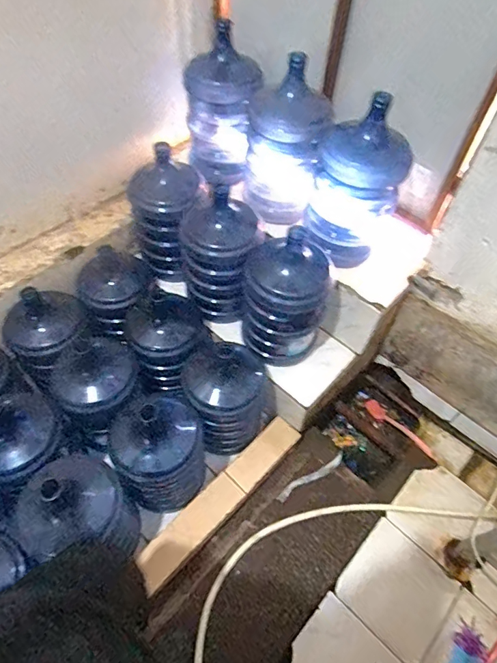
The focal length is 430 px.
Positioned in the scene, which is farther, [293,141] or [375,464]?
[375,464]

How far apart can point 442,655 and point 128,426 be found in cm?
108.2

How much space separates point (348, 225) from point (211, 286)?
1.599ft

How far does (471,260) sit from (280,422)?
0.78 m

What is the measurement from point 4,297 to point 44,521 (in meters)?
0.71

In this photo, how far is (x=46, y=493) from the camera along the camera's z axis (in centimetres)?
107.5

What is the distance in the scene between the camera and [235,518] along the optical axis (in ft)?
4.57

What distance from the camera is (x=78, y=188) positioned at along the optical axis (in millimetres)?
1539

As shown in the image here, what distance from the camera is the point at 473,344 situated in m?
1.36

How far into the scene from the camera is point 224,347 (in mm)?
1374

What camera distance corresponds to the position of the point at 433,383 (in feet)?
5.11

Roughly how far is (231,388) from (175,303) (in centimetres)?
39.2

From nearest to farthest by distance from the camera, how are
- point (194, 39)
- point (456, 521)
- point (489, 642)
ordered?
point (489, 642) → point (456, 521) → point (194, 39)

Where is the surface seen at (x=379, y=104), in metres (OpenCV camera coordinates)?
(0.332, -0.575, 1.100)

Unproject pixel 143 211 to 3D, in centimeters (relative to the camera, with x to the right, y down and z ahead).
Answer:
(-37.0, -42.3, 153.1)

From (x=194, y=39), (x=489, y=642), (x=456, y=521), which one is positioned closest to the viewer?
(x=489, y=642)

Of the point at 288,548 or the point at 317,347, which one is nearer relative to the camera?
the point at 288,548

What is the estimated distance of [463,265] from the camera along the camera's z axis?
1.23 meters

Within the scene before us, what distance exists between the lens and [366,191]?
122.7 cm

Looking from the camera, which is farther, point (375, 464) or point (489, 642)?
point (375, 464)

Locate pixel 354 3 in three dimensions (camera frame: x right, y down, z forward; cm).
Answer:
(28.7, -88.4, 117.1)

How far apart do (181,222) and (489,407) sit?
117.8 centimetres

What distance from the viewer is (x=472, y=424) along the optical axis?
154.9 cm
